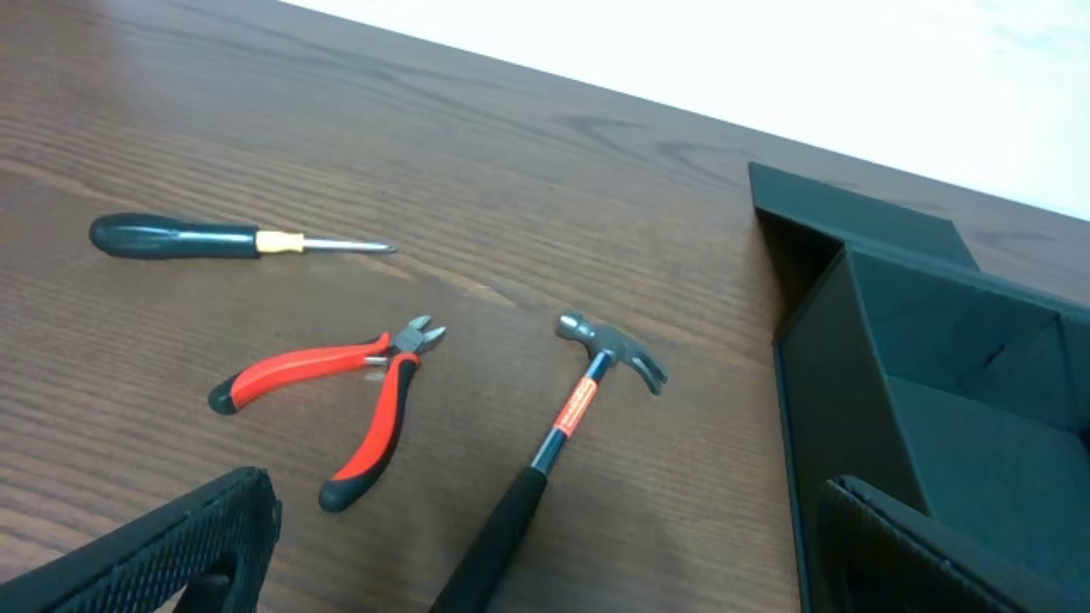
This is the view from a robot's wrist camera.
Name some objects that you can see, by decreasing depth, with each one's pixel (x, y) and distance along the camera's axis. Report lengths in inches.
- dark green box: [959, 392], 13.5 in
- dark green screwdriver: [131, 235], 11.0 in
- red pliers: [401, 353], 10.6 in
- black hammer: [481, 569], 8.4 in

